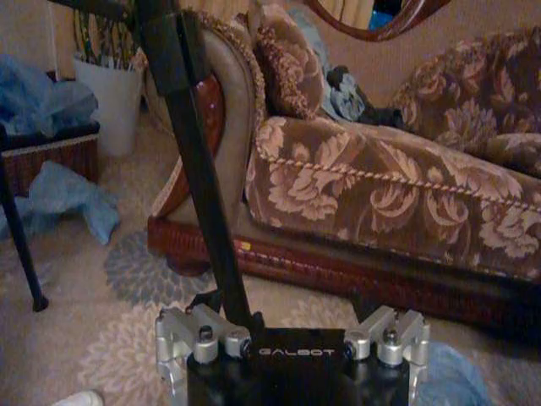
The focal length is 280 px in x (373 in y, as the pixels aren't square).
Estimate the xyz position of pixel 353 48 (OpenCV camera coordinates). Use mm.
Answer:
(432, -647, 1502)

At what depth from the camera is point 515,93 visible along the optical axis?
1.31 m

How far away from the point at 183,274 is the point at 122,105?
86.1cm

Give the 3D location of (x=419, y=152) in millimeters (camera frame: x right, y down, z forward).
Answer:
(429, -119, 812)

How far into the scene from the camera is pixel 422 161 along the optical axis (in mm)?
778

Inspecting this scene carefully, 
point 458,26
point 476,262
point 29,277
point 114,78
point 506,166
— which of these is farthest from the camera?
point 458,26

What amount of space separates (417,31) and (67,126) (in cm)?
173.5

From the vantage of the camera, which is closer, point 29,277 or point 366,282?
point 29,277

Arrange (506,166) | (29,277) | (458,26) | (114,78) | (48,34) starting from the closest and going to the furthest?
(29,277), (506,166), (114,78), (458,26), (48,34)

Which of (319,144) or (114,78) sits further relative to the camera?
(114,78)

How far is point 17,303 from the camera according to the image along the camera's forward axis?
74.1cm

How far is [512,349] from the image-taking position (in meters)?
1.05

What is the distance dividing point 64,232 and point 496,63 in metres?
1.92

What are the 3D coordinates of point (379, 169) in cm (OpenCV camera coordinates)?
(28.7, -7.6, 75.1)

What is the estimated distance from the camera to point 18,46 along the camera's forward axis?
1730mm

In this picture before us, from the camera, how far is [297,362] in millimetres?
127

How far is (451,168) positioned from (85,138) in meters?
1.35

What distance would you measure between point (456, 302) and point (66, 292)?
126.1 centimetres

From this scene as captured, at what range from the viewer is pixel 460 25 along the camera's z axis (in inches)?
59.23

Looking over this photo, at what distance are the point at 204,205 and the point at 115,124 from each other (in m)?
1.44

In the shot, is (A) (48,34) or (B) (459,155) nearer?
(B) (459,155)

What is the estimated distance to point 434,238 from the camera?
2.562 feet

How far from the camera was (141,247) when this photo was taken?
100.8 cm
